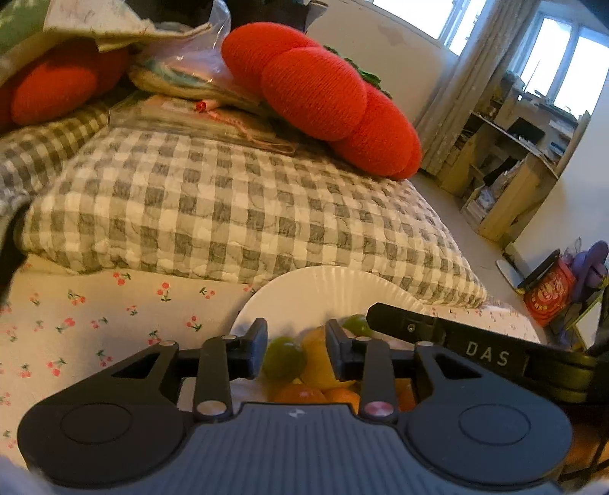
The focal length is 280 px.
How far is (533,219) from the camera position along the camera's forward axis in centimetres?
143.5

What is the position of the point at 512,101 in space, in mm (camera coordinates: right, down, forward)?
(1865, -1362, 1591)

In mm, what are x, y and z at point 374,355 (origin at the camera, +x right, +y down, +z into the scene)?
(27, 32, 89)

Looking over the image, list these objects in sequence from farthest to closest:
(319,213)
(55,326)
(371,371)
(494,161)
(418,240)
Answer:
(494,161)
(418,240)
(319,213)
(55,326)
(371,371)

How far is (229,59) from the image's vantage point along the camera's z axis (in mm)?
292

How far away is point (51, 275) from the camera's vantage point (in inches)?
7.28

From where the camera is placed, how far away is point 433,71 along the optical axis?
1708 millimetres

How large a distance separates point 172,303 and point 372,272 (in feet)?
0.65

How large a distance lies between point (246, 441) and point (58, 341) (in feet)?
0.67

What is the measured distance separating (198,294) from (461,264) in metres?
0.35

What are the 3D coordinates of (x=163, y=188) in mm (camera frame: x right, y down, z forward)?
(-113, -63, 221)

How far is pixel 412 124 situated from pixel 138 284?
243.5cm

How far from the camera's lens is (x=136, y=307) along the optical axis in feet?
0.67

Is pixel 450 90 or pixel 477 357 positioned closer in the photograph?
pixel 477 357

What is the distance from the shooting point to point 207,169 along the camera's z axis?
253mm

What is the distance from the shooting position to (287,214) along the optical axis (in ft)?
0.86

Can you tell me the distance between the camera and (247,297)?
0.814 ft

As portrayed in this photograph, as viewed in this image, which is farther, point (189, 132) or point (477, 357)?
point (189, 132)

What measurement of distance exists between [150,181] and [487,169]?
2.44m

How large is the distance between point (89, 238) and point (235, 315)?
14.5cm

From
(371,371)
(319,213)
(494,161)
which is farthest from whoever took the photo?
(494,161)

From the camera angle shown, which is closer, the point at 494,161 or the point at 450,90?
the point at 450,90

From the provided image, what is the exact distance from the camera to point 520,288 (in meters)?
1.25
